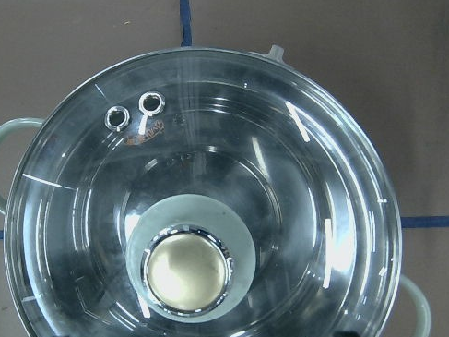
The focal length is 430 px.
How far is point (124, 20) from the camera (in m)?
0.392
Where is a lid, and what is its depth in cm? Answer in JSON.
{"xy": [203, 224], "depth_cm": 21.7}
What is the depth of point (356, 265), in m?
0.265
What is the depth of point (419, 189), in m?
0.372
